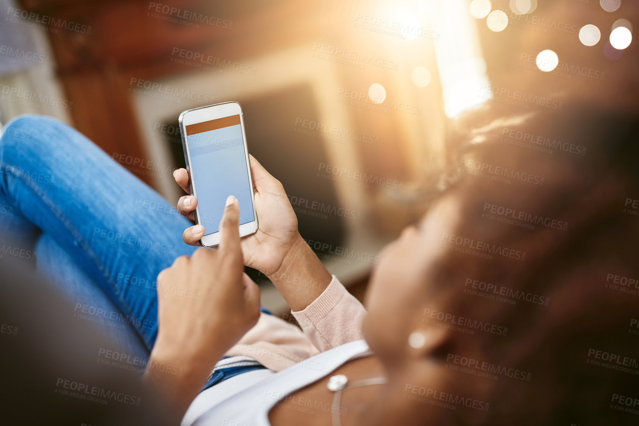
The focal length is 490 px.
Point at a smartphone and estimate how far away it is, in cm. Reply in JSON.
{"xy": [218, 166], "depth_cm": 47.8}
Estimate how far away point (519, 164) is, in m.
0.299
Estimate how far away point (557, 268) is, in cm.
30.5
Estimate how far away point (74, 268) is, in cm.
53.0
